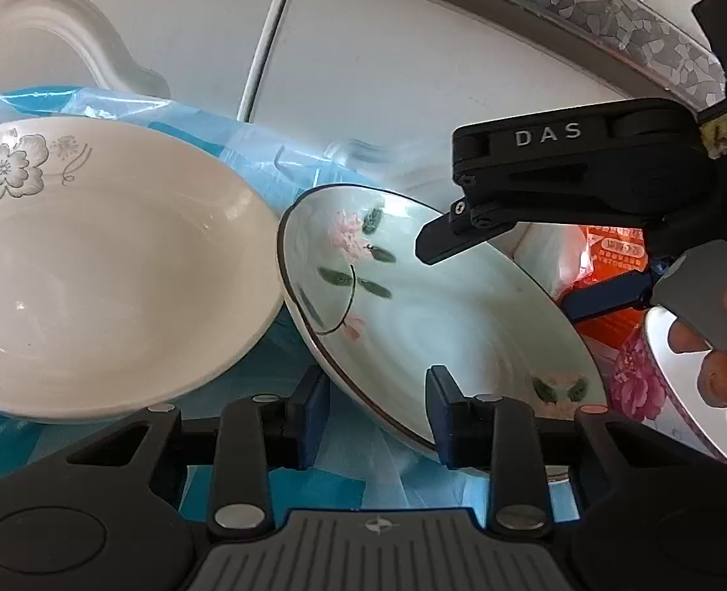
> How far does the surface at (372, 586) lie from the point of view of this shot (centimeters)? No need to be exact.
5
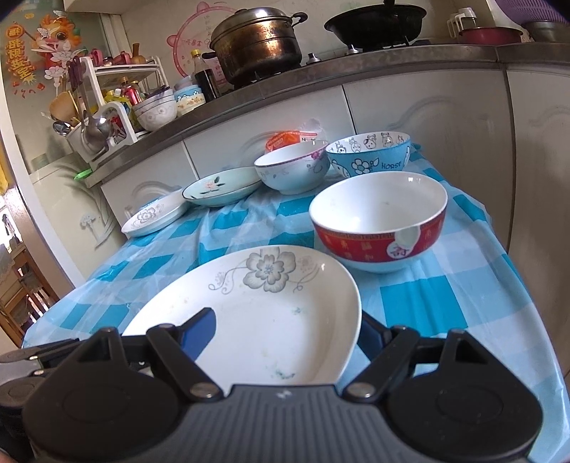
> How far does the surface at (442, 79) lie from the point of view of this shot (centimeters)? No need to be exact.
38
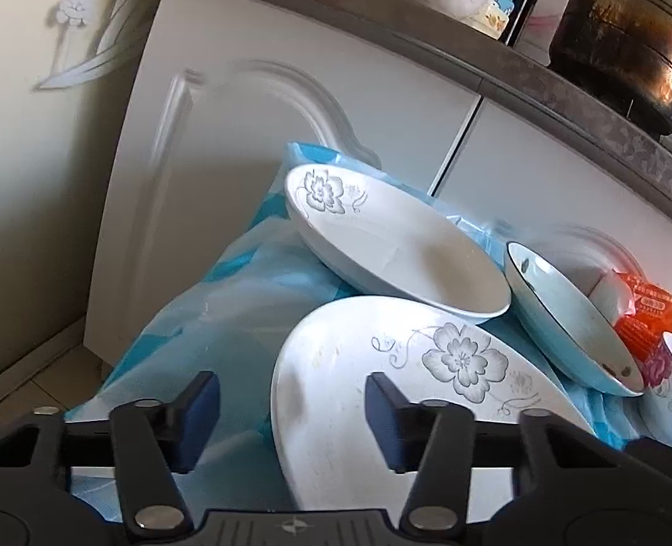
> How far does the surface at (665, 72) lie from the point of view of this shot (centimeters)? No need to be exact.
46
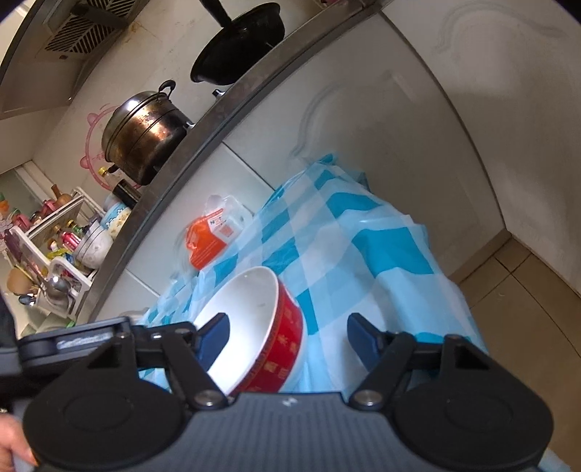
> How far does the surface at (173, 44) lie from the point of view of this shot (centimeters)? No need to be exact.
68
